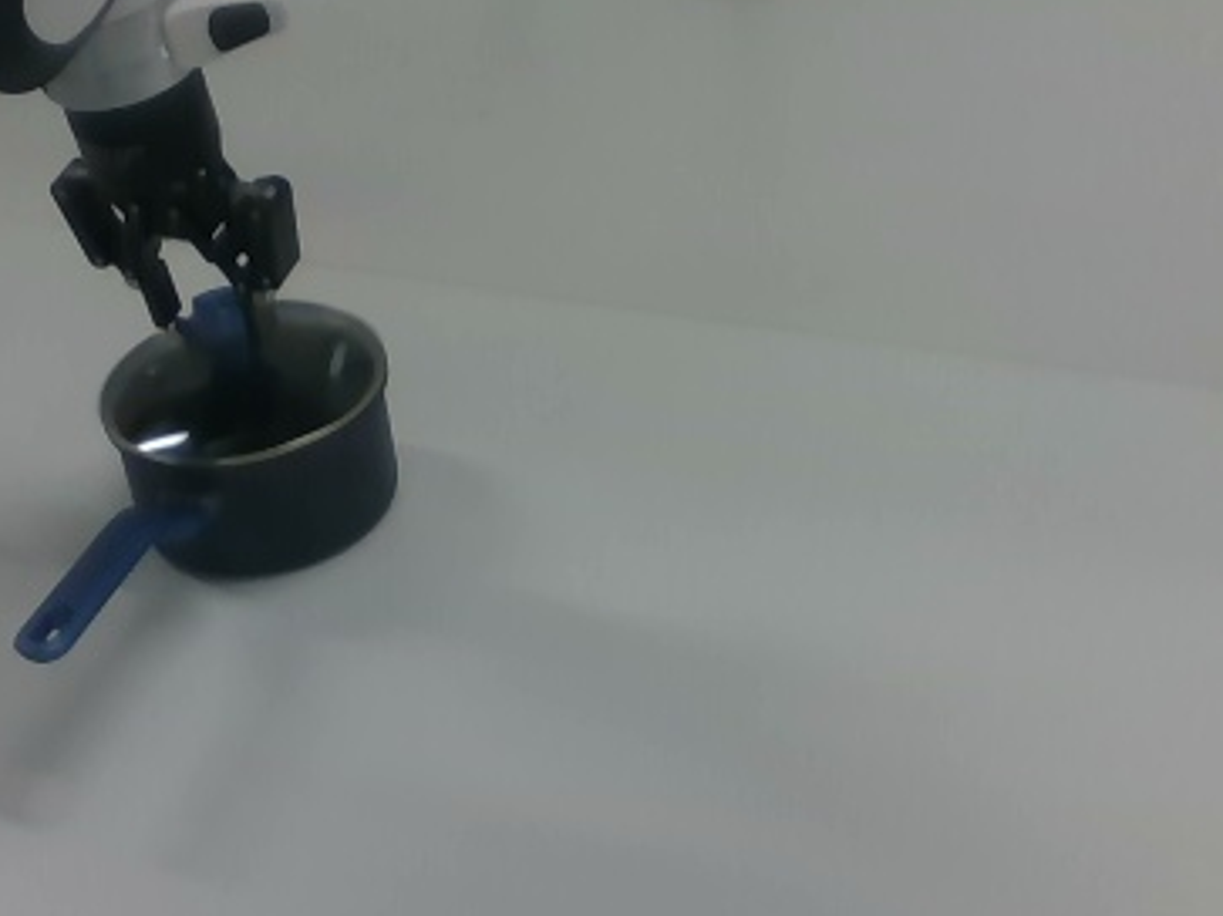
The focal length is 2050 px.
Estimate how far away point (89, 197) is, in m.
1.131
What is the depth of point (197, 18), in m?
1.019
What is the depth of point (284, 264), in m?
1.111
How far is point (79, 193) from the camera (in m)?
1.130
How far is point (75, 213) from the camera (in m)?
1.136
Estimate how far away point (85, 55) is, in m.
1.003
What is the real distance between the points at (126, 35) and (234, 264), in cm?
15.9
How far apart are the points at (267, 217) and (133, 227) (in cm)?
8.7
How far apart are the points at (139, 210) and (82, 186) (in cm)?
4.9
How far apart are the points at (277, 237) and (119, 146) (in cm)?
10.0
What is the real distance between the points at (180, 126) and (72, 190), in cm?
10.5
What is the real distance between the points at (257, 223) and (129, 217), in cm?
7.7
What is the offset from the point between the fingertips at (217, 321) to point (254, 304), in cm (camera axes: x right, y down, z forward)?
2.5, -0.8, -3.7
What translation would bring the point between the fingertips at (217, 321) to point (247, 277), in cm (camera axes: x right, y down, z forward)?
2.3, -2.2, -5.6
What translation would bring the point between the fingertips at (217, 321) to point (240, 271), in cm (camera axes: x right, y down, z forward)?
1.9, -2.6, -5.8
